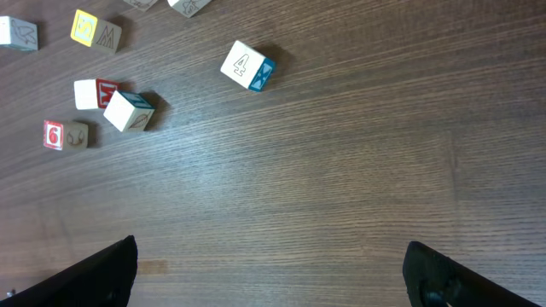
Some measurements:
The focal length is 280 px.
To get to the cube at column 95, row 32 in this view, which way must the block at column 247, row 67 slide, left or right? left
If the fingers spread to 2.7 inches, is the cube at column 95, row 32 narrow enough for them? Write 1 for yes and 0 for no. 1
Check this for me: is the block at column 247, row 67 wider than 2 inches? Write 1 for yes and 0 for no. 0
